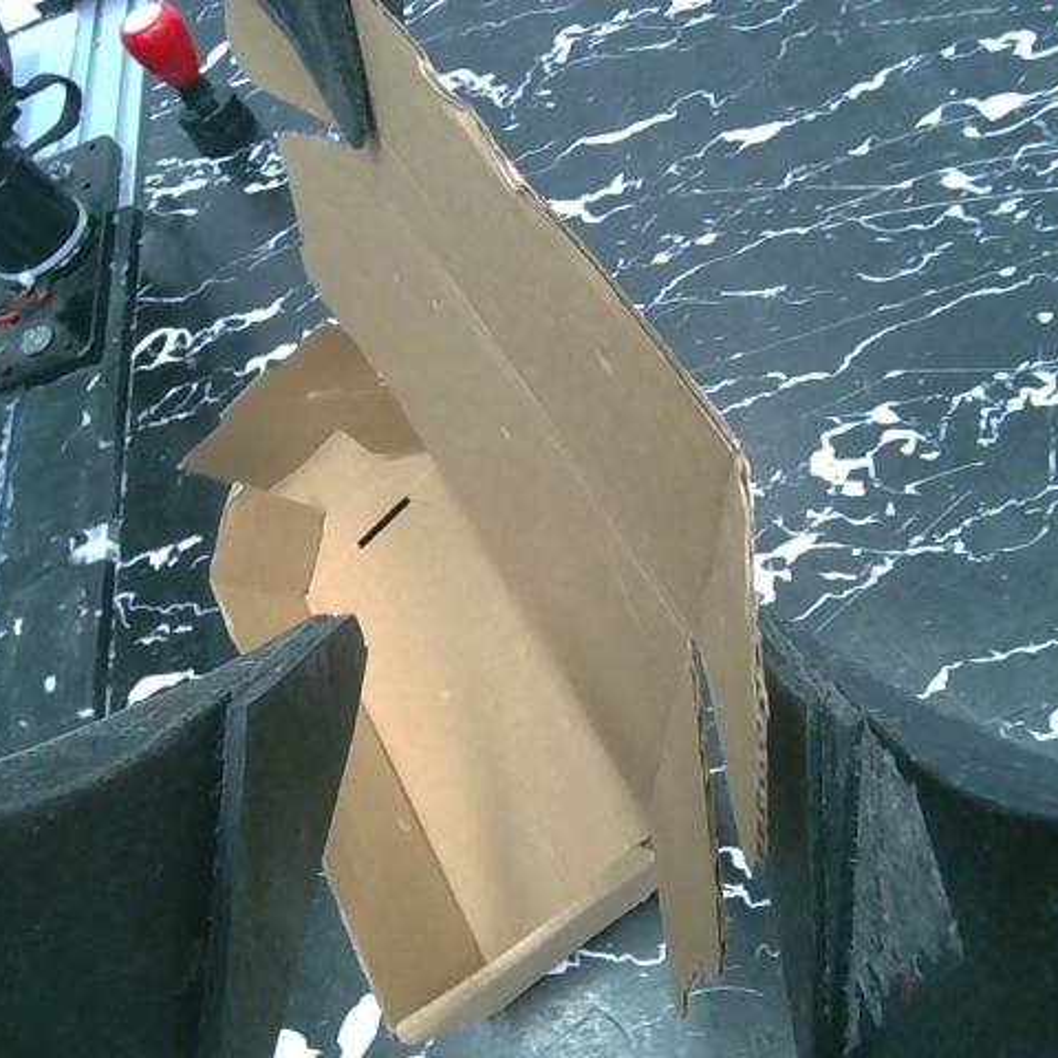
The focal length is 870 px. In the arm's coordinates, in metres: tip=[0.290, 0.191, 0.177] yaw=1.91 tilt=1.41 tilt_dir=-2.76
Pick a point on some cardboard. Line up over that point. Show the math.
Cardboard: at (486, 468)
Going straight down, the gripper lands at: (676, 826)
Error right in the picture ≈ -0.030 m
Error up in the picture ≈ 0.072 m
Picture right, in the arm's axes = (cos(yaw), sin(yaw)) = (cos(1.91), sin(1.91)) = (-0.333, 0.943)
Picture up, in the arm's axes = (-sin(yaw), cos(yaw)) = (-0.943, -0.333)
Move = error right × picture right + error up × picture up = -0.030 × (-0.333, 0.943) + 0.072 × (-0.943, -0.333) = (-0.058, -0.052) m
New position = tip + move = (0.290, 0.191) + (-0.058, -0.052) = (0.232, 0.139) m
Distance to move = √((-0.058)² + (-0.052)²) = 0.078 m
Already lined up (within 0.02 m)? 0.078 ≥ 0.02, so no
